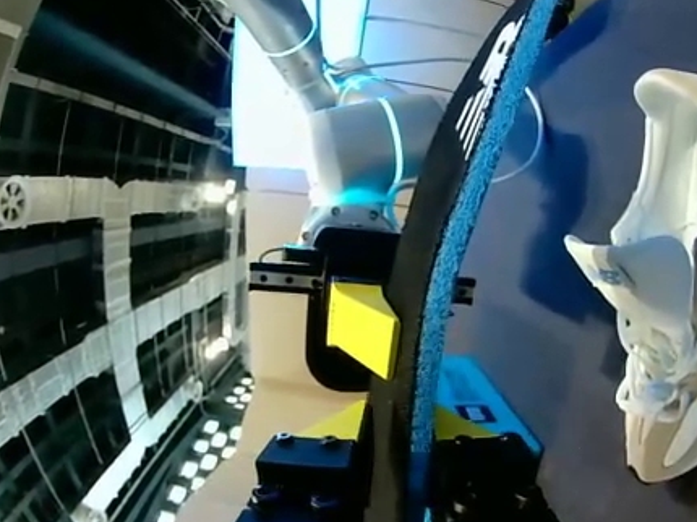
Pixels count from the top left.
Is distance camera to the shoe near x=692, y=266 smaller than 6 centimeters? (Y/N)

N

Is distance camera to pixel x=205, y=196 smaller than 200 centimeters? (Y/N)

N

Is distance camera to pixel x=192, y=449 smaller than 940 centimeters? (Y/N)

Y

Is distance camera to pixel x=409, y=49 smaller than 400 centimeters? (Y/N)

Y

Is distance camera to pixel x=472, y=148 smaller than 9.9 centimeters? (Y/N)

Y

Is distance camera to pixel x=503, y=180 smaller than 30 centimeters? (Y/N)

N

